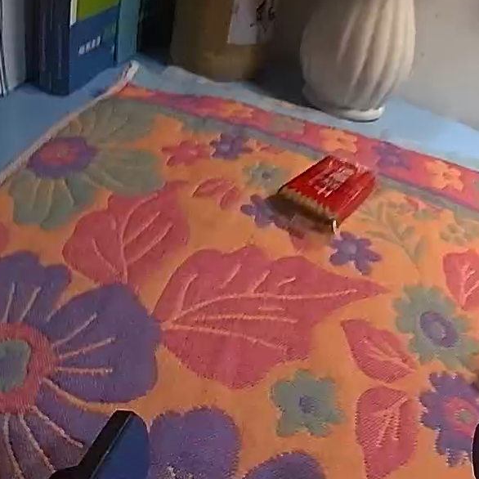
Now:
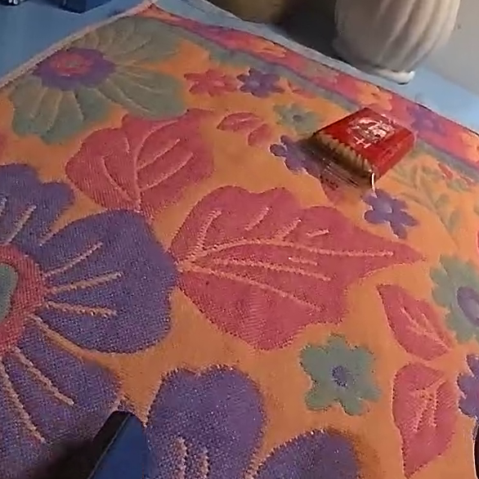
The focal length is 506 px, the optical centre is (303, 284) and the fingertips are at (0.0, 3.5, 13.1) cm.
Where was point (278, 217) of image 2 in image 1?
[249, 272]
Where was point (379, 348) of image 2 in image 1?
[342, 377]
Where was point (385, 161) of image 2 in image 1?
[346, 206]
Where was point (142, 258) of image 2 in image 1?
[131, 323]
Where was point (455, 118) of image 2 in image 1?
[421, 148]
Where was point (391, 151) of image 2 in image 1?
[352, 195]
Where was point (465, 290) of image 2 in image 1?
[429, 314]
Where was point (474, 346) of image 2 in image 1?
[437, 365]
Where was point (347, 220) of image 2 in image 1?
[313, 265]
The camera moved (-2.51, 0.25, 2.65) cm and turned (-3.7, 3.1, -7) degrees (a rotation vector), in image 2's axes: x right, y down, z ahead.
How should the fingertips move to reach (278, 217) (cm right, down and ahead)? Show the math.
Same point in image 1: (249, 272)
Lens distortion: small
Corrected for the turn = (249, 272) rotated by (3.7, -3.1, 7) degrees = (225, 231)
Parallax in x = 225 - 278 = -53 px
Pixels from centre = 225 - 303 = -78 px
Depth = (focal length * move right - pixels from centre * move ahead) / parallax = (506 * (-2.51) - (-78) * 2.65) / (-53) = (-1270.06 - (-206.7)) / (-53) = -1063.36 / (-53) = 20.1 cm
Right of the camera = (x - centre x) * depth / focal length = (278 - 303) * 20.1 / 506 = -1.0 cm
Down from the camera = (y - centre y) * depth / focal length = (217 - 284) * 20.1 / 506 = -2.7 cm
Offset = (right, down, depth) - fingertips = (-1.0, -2.7, 20.1) - (0.0, 3.5, 13.1) = (-1.0, -6.2, 7.0) cm
If I closed now, would that point be between the fingertips? no
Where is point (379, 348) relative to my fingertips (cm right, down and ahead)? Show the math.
Same point in image 1: (342, 377)
Lens distortion: small
Corrected for the turn = (342, 377) rotated by (3.7, -3.1, 7) degrees = (305, 346)
Parallax in x = 305 - 379 = -74 px
Pixels from centre = 305 - 303 = 2 px
Depth = (focal length * move right - pixels from centre * move ahead) / parallax = (506 * (-2.51) - 2 * 2.65) / (-74) = (-1270.06 - 5.3) / (-74) = -1275.36 / (-74) = 17.2 cm
Right of the camera = (x - centre x) * depth / focal length = (379 - 303) * 17.2 / 506 = 2.6 cm
Down from the camera = (y - centre y) * depth / focal length = (348 - 284) * 17.2 / 506 = 2.2 cm
Offset = (right, down, depth) - fingertips = (2.6, 2.2, 17.2) - (0.0, 3.5, 13.1) = (2.6, -1.3, 4.1) cm
If I closed now, would that point be between the fingertips? no
